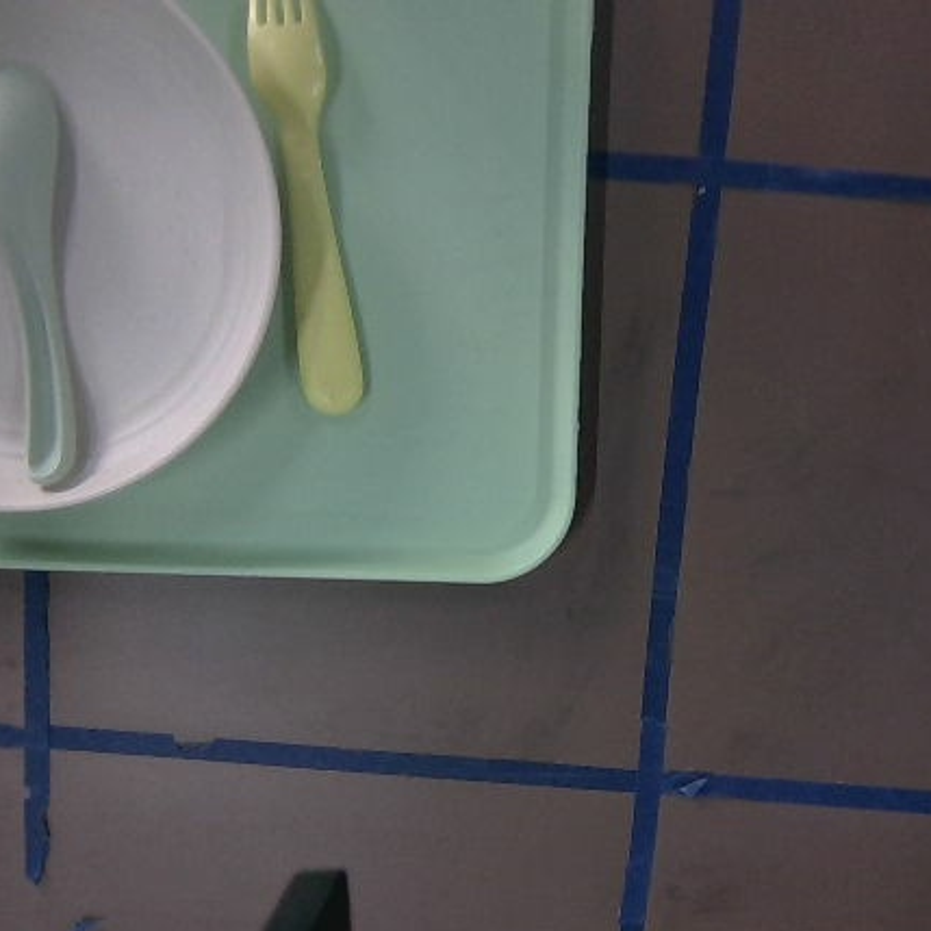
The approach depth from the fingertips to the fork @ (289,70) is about 21 centimeters.
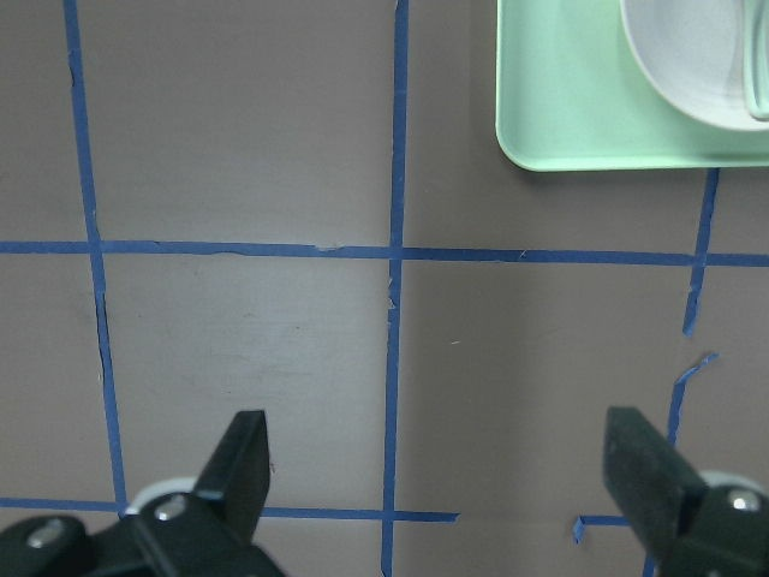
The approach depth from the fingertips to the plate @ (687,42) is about 28 centimeters.
